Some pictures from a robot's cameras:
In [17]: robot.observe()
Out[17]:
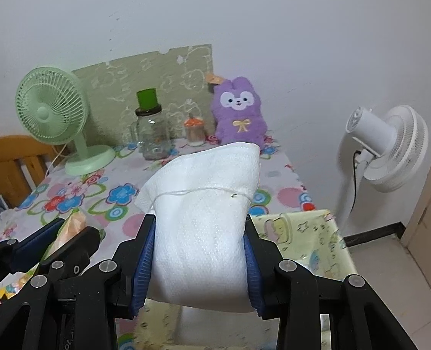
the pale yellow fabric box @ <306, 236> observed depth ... 26.7 centimetres
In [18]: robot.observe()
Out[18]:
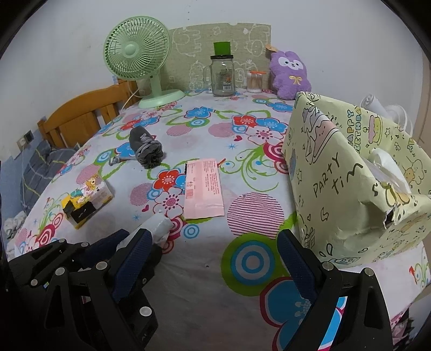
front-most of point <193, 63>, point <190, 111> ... point <190, 111>
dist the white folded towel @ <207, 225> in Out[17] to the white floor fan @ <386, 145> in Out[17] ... 70.1 centimetres
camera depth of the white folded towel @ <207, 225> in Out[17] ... 10.3 centimetres
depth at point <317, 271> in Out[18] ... 6.4 centimetres
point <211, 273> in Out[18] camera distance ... 12.1 centimetres
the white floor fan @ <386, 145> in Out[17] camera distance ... 56.4 centimetres
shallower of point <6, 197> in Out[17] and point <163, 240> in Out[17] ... point <163, 240> in Out[17]
